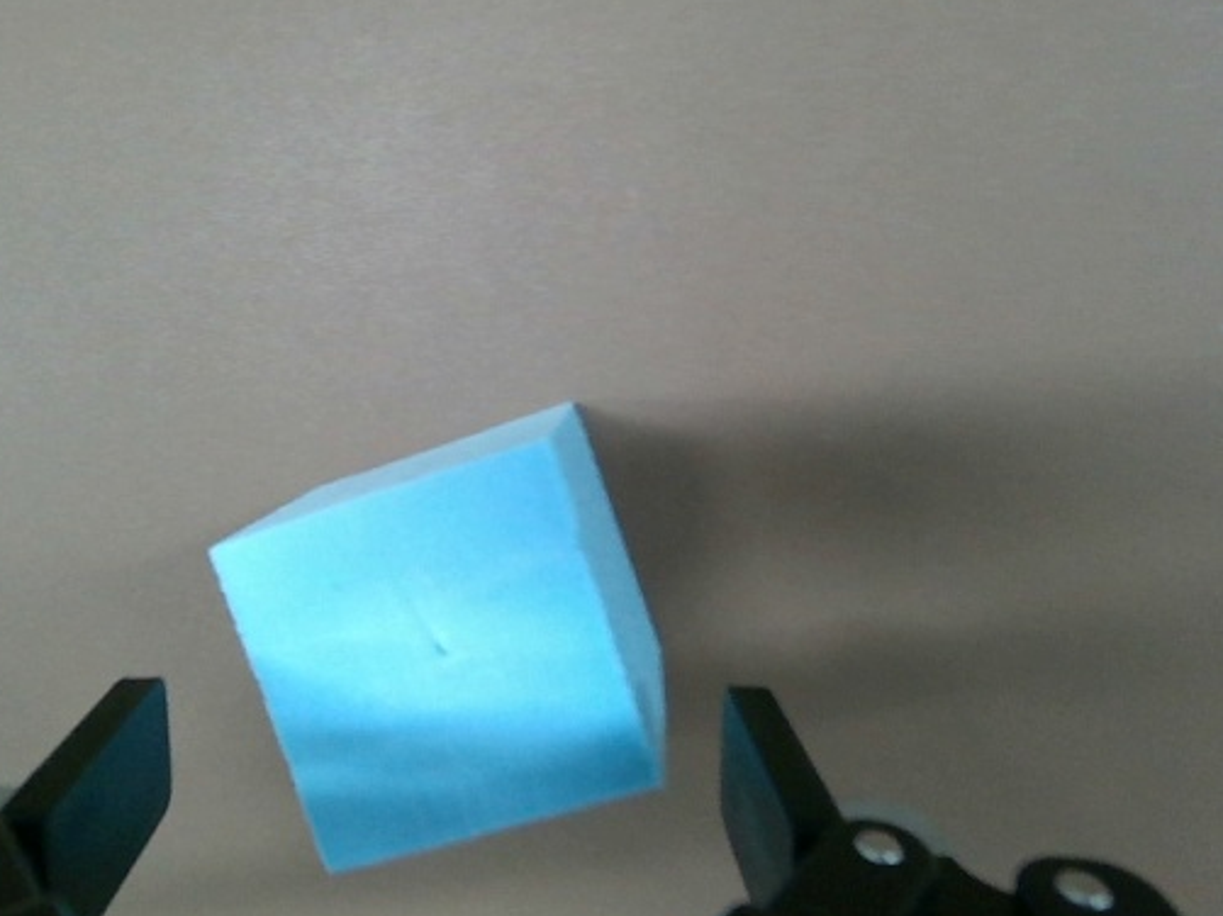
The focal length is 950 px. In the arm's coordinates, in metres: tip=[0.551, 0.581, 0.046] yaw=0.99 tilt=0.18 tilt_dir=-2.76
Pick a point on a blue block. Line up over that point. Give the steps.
Blue block: at (442, 620)
Going straight down, the gripper lands at: (453, 705)
Offset right in the picture ≈ 0.001 m
Offset up in the picture ≈ 0.019 m
Picture right, in the arm's axes = (cos(yaw), sin(yaw)) = (cos(0.99), sin(0.99)) = (0.549, 0.836)
Picture up, in the arm's axes = (-sin(yaw), cos(yaw)) = (-0.836, 0.549)
Move = offset right × picture right + offset up × picture up = 0.001 × (0.549, 0.836) + 0.019 × (-0.836, 0.549) = (-0.015, 0.011) m
New position = tip + move = (0.551, 0.581) + (-0.015, 0.011) = (0.536, 0.592) m
Distance to move = √((-0.015)² + 0.011²) = 0.019 m
Lined up already (within 0.02 m)? 0.019 < 0.02, so yes
